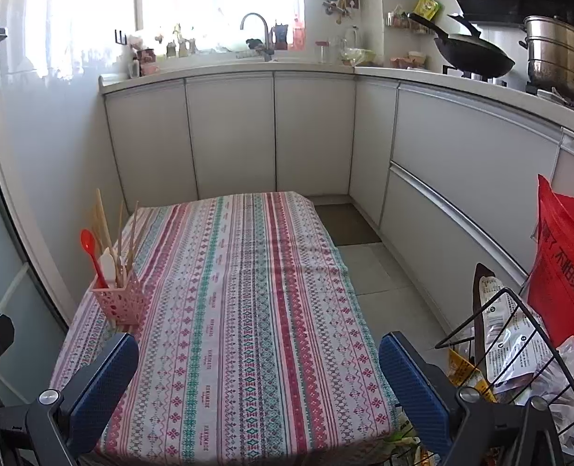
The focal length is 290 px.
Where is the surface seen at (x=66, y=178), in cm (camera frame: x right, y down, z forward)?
(-76.2, -20.7, 78.0)

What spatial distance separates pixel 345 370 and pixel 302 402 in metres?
0.094

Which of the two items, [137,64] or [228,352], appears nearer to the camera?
[228,352]

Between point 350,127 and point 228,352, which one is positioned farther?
point 350,127

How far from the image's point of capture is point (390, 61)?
1.403 m

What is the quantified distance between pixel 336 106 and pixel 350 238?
0.650 meters

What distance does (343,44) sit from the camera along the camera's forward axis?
58.39 inches

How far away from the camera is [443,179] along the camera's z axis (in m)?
0.789

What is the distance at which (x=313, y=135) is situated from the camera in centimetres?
136.8

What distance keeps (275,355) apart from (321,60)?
5.757 ft

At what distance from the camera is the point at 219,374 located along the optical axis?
0.420 metres

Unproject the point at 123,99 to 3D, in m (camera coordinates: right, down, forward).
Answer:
(-0.741, -0.642, 1.085)

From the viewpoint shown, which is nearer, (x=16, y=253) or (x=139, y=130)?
(x=16, y=253)

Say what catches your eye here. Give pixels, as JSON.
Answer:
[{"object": "steel pot", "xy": [560, 58]}, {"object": "black wire rack", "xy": [518, 358]}, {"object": "black wok", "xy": [473, 56]}]

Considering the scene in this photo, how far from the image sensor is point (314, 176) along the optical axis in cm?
149.0

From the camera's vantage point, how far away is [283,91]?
4.037 feet

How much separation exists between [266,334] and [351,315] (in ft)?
0.558

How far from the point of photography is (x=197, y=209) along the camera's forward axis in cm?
90.0
